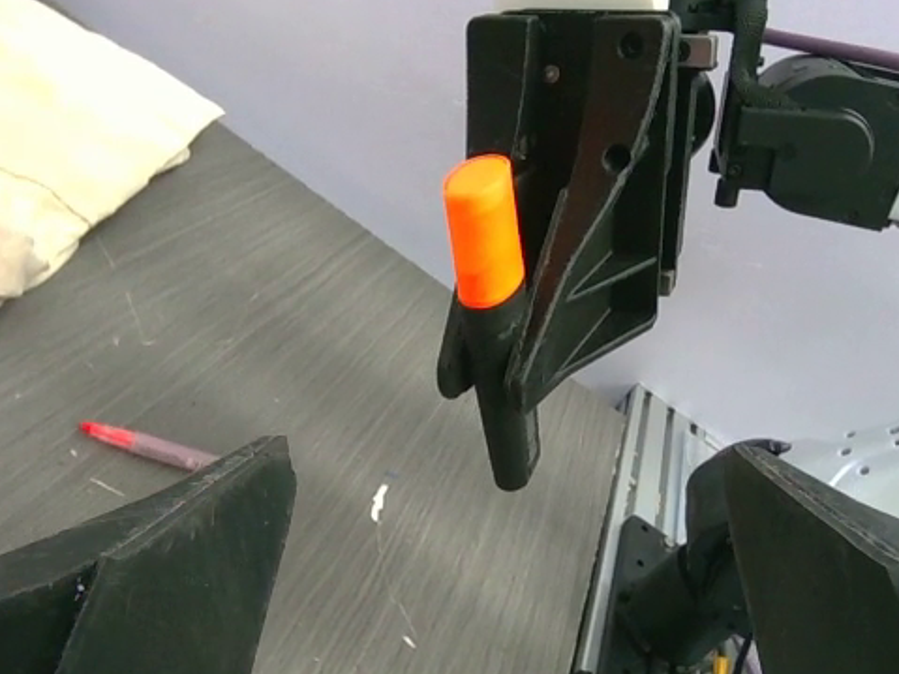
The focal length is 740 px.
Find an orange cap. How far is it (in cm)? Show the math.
Location: (477, 190)
Edges: (474, 158), (493, 305)
Size in pixels = √((493 − 474)² + (305 − 158)²) = 148 px
Physical size ≈ 3.8 cm
Distance from the camera = focal length × physical size / size in pixels = 740 × 3.8 / 148 = 19.0 cm
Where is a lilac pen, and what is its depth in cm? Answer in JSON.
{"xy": [149, 445], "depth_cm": 37.7}
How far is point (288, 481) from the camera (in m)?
0.145
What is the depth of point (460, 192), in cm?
18.0
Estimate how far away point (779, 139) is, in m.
0.290
